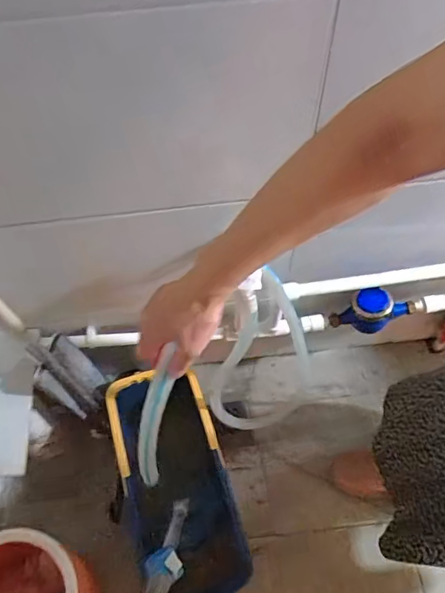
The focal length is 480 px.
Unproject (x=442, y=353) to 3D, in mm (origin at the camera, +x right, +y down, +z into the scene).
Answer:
(552, 143, 1216)

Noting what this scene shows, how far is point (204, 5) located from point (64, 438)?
0.926m

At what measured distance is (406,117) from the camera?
0.348m

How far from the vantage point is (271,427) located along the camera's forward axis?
3.721 ft

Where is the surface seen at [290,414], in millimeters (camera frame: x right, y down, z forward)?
(160, 281, 1136)

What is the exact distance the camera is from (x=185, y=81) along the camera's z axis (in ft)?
1.904

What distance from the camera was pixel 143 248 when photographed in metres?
0.825

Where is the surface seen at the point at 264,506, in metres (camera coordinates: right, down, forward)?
(0.092, 0.464, 1.051)

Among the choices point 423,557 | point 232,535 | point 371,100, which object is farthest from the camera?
point 232,535

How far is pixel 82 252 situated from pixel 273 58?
0.434 meters

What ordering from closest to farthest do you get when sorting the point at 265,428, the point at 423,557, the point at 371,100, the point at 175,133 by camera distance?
the point at 371,100
the point at 175,133
the point at 423,557
the point at 265,428

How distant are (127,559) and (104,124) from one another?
856 millimetres

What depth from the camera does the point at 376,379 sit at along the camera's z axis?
3.931 feet

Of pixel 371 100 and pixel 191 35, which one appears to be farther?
pixel 191 35

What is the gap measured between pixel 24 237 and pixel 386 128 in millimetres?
597

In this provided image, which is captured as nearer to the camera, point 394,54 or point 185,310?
point 185,310

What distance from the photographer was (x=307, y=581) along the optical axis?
97.7 centimetres

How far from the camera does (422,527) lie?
2.482 ft

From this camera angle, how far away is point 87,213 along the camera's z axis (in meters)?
0.737

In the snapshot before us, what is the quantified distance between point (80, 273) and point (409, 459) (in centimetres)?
66.6

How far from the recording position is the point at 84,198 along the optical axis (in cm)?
71.6

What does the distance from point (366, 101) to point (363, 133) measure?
0.022 meters

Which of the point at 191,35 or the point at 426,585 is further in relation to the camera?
the point at 426,585
